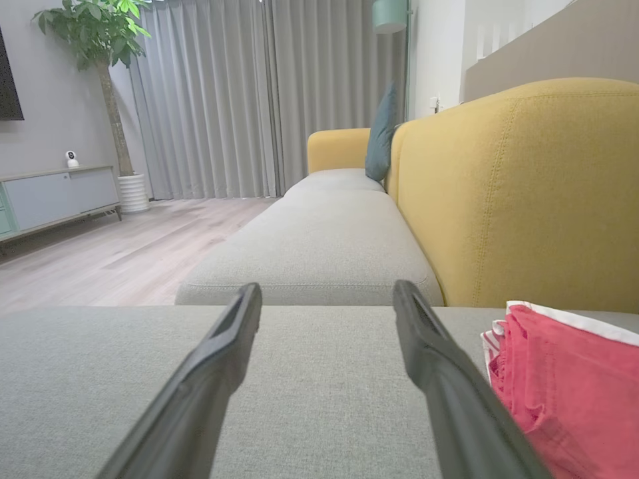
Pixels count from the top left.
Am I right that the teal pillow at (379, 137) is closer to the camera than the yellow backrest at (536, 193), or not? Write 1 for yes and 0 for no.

0

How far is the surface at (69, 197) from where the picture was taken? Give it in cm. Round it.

248 centimetres

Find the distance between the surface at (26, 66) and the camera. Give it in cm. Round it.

251 centimetres

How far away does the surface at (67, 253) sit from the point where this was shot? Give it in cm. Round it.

210 centimetres

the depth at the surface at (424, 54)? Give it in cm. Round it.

260 centimetres

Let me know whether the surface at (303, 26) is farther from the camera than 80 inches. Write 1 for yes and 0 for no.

1

